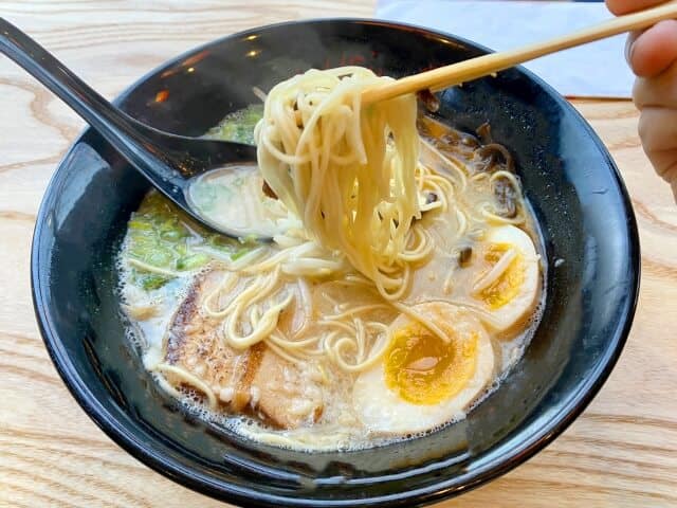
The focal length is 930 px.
Question: depth from camera for the soft boiled egg half seen at (x=425, y=373)
A rough figure will do.
Answer: 0.32 m

Question: Is the egg white seen at (x=421, y=416) more distant from the camera than 0.13 m? True or false?
Answer: True

Question: Range to the chashu pork slice? A rough figure will do.
Answer: 0.33 m

Question: Find the depth of the egg yolk seen at (x=428, y=364). A rough figure will do.
Answer: 0.32 m

